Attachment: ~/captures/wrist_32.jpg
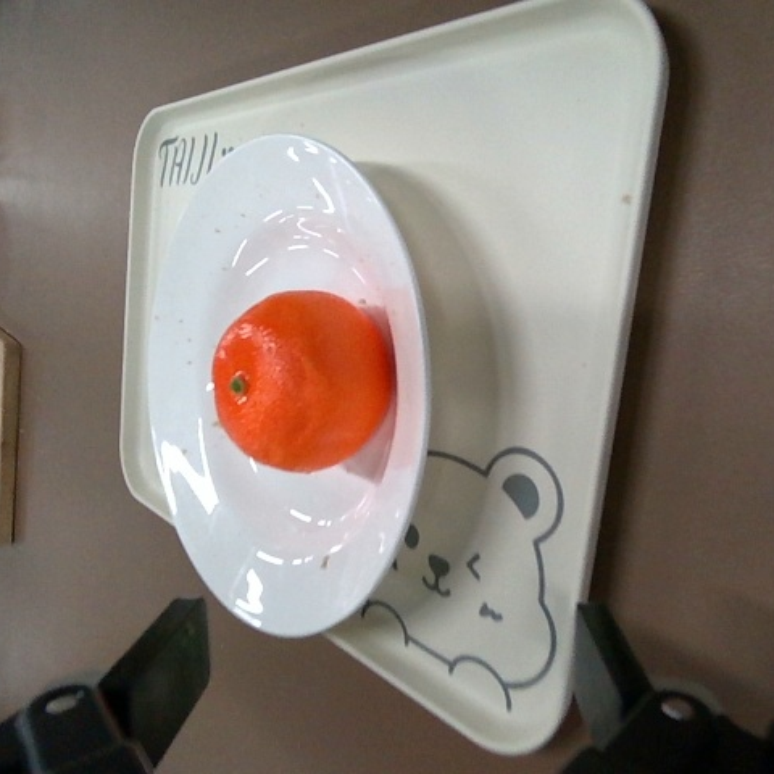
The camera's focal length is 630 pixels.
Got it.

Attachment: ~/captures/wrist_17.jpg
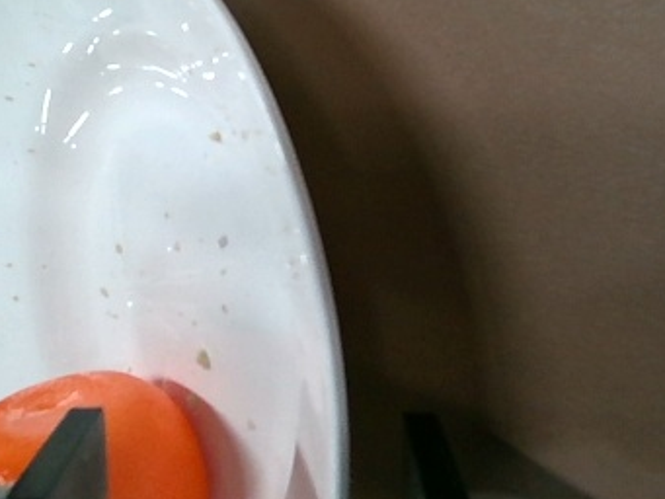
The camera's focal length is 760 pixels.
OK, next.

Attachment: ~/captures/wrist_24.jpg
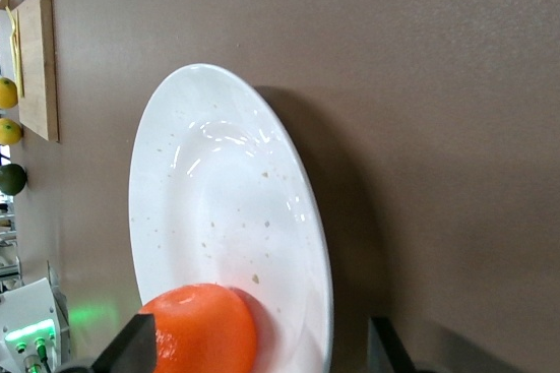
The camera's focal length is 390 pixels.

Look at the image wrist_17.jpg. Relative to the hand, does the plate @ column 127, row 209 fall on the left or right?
Easy: left.
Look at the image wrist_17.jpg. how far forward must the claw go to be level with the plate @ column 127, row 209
I'd say 3.3 inches.
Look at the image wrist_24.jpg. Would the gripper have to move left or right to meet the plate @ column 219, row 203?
Hmm, left.
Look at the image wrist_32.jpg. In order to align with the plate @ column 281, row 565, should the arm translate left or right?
Left for the plate @ column 281, row 565.
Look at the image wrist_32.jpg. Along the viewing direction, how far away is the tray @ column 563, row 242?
About 8.3 inches from the camera.
